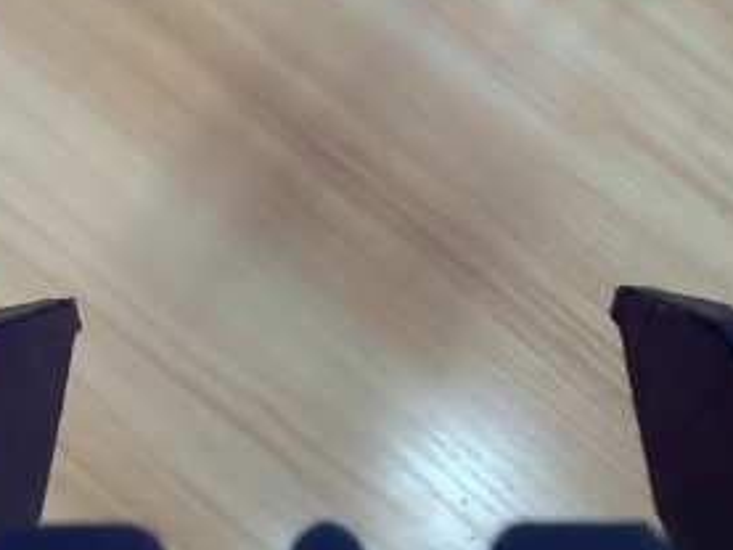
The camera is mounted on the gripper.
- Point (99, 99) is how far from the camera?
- Estimated at 25.3 centimeters.
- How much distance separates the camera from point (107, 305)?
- The depth is 24.8 centimeters.
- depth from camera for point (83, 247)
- Its depth is about 24.9 centimeters.
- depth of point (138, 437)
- About 24.6 centimeters from the camera.
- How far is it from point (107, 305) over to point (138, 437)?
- The distance is about 4.4 centimeters.
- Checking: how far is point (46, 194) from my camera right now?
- It's about 25.0 centimeters away.
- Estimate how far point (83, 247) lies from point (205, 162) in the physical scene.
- Around 4.8 centimeters.
